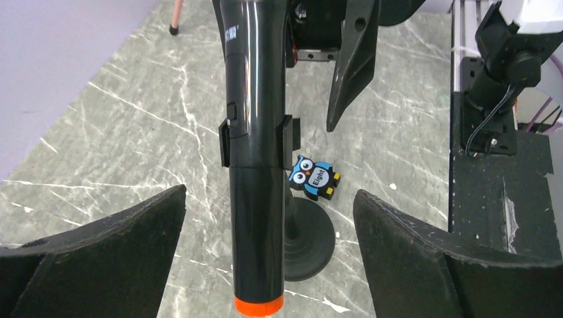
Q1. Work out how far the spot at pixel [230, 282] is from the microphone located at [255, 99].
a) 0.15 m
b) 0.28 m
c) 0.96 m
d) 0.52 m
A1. b

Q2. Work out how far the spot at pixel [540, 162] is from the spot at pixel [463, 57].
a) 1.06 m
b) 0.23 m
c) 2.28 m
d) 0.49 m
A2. b

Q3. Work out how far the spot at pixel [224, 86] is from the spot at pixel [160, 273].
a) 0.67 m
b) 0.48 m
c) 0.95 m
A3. b

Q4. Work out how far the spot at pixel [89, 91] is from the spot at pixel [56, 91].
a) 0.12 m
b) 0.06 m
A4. b

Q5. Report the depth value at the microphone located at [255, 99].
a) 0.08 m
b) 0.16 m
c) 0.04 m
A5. b

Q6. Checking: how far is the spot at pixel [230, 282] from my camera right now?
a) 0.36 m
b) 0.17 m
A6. a

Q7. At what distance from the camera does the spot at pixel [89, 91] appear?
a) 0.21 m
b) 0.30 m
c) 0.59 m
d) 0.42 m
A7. c

